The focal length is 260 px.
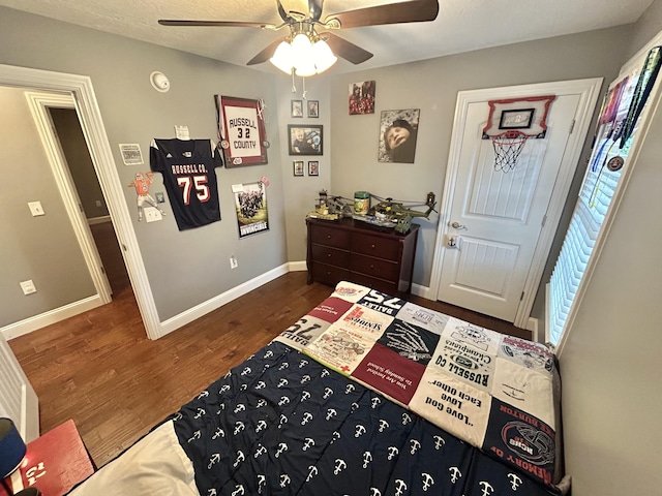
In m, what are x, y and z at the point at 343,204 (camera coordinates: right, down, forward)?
(0.16, -0.53, 3.15)

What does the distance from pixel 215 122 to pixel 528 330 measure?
3.49m

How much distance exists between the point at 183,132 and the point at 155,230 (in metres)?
0.87

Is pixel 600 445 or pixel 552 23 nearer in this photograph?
pixel 600 445

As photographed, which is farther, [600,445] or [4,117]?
[4,117]

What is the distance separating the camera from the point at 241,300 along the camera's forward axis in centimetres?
295

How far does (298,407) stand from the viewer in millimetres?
1145

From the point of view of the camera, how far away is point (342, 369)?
51.9 inches

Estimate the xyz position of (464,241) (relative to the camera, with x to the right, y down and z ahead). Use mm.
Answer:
(1318, -66, 2555)

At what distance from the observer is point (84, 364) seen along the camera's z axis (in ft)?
6.77

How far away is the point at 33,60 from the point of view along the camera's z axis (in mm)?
1513

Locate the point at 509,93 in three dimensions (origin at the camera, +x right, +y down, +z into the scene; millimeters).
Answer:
(1412, -1224, 2055)

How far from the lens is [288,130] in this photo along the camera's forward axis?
2967 mm

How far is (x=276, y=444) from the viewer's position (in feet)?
3.30

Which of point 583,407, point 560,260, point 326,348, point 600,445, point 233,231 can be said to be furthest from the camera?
point 233,231

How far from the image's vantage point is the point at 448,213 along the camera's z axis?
257 cm

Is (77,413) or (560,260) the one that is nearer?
(77,413)

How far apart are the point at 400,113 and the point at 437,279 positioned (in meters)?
1.76

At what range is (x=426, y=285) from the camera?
2.92 meters

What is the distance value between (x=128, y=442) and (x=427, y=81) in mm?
3483

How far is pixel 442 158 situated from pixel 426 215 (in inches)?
21.9

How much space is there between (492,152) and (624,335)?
187cm

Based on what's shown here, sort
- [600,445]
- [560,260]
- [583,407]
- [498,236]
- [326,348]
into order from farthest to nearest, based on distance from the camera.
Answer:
[498,236], [560,260], [326,348], [583,407], [600,445]
